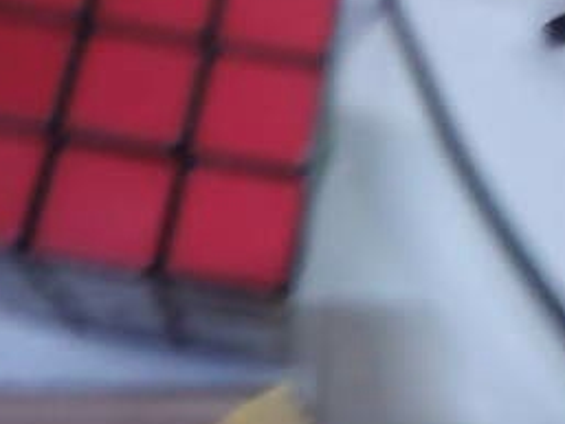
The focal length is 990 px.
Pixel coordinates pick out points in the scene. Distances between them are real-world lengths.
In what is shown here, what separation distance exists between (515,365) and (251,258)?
77 millimetres

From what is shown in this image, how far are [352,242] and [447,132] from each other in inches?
1.26

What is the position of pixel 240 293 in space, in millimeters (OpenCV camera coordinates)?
(-6, 12, 143)

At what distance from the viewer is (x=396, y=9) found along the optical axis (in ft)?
0.719

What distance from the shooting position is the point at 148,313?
0.164m

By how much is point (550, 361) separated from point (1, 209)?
110 mm

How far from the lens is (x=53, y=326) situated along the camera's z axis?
19.0 cm

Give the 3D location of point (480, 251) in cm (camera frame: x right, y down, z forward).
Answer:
(4.1, 0.8, 20.2)

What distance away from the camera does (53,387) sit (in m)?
0.194

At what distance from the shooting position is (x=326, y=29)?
152 millimetres

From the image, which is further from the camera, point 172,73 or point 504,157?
point 504,157

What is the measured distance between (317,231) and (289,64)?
0.059 meters

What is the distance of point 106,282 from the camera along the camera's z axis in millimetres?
148

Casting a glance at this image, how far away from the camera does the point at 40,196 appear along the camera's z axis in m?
0.145

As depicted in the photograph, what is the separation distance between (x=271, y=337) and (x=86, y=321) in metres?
0.035

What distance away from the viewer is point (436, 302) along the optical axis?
0.199 meters

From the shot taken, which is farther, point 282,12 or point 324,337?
point 324,337

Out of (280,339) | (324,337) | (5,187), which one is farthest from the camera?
(324,337)

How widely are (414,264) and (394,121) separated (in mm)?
32

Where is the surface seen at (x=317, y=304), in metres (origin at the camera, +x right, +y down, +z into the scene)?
(0.007, 0.018, 0.199)

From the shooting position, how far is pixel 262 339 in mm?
173

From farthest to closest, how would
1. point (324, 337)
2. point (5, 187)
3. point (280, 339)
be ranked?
point (324, 337) > point (280, 339) > point (5, 187)

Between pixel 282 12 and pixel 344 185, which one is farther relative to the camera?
pixel 344 185
